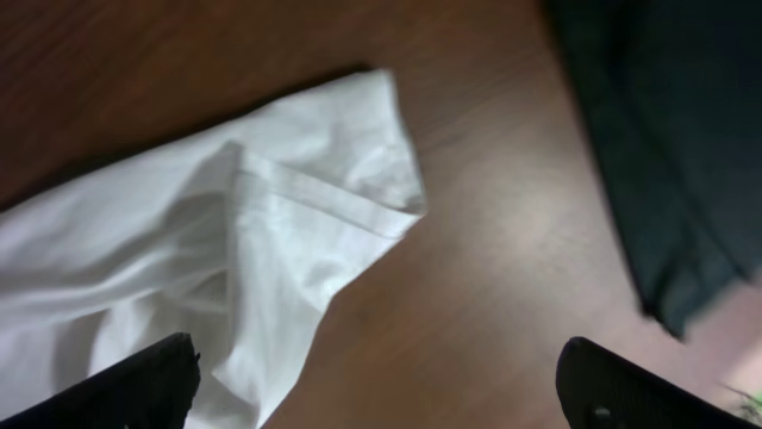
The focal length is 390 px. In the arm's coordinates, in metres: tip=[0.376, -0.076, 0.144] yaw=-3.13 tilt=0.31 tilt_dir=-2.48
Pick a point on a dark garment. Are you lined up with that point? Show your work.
Dark garment: at (662, 55)
Spot straight below the gripper: (317, 211)
Error right in the picture: about 0.241 m
Error up in the picture: about 0.101 m
Picture right, in the arm's axes = (cos(yaw), sin(yaw)) = (cos(-3.13), sin(-3.13)) = (-1.000, -0.012)
Picture up, in the arm's axes = (-sin(yaw), cos(yaw)) = (0.012, -1.000)
Move = error right * picture right + error up * picture up = 0.241 * (-1.000, -0.012) + 0.101 * (0.012, -1.000) = (-0.240, -0.104) m
Goal = tip + move = (0.376, -0.076) + (-0.240, -0.104) = (0.136, -0.180) m
Distance to move = sqrt((-0.240)^2 + (-0.104)^2) = 0.262 m
Lined up (within 0.02 m)? 0.262 >= 0.02, so no
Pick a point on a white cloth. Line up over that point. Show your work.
White cloth: at (205, 240)
Spot straight below the gripper: (317, 211)
Error right in the picture: about -0.066 m
Error up in the picture: about -0.014 m
Picture right, in the arm's axes = (cos(yaw), sin(yaw)) = (cos(-3.13), sin(-3.13)) = (-1.000, -0.012)
Picture up, in the arm's axes = (-sin(yaw), cos(yaw)) = (0.012, -1.000)
Move = error right * picture right + error up * picture up = -0.066 * (-1.000, -0.012) + (-0.014) * (0.012, -1.000) = (0.066, 0.015) m
Goal = tip + move = (0.376, -0.076) + (0.066, 0.015) = (0.442, -0.061) m
Distance to move = sqrt(0.066^2 + 0.015^2) = 0.068 m
Already lined up (within 0.02 m)? 0.068 >= 0.02, so no
